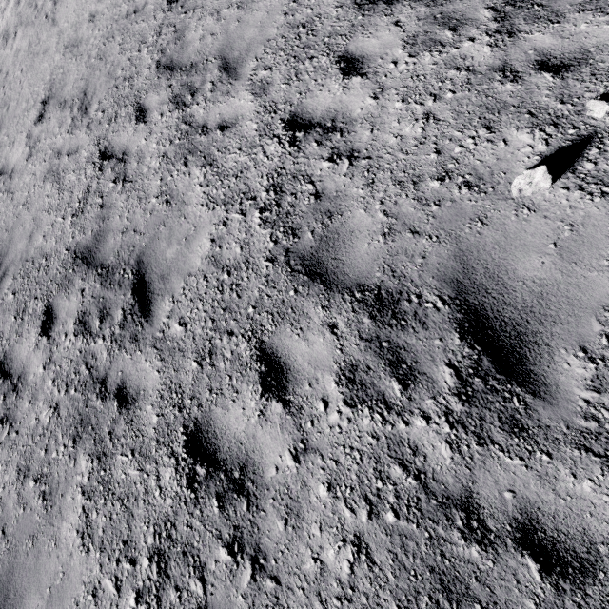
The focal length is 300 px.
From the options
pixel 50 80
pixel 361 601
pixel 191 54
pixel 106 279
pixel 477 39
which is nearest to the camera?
pixel 361 601

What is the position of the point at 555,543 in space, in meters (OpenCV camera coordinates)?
(1.56, 1.49, 1.90)

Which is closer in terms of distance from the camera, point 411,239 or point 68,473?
point 411,239

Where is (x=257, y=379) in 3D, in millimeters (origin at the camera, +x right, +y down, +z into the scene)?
(-476, 754, 3074)

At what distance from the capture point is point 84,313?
451 centimetres

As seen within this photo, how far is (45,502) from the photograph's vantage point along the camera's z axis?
356cm

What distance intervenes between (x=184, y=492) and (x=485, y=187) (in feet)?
13.5

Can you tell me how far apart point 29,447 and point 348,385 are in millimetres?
4347

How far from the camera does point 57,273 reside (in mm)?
5141

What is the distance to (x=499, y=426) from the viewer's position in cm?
221

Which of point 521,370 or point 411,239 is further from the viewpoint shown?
point 411,239

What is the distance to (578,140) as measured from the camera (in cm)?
269

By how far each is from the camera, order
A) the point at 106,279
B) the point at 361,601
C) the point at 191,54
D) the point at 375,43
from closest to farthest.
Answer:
the point at 361,601, the point at 375,43, the point at 106,279, the point at 191,54

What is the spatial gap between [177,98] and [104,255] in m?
3.14

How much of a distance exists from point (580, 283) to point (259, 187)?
11.4 ft

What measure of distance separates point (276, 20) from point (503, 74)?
3.91 meters

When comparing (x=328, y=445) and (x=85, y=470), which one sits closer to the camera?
(x=328, y=445)

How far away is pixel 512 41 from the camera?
3.24m

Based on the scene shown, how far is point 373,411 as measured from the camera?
2.56 m

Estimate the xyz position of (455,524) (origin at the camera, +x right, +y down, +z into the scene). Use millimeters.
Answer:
(1046, 1527, 2111)

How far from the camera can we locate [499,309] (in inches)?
97.4

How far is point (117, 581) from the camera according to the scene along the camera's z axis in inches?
114

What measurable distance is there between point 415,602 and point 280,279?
9.33 ft
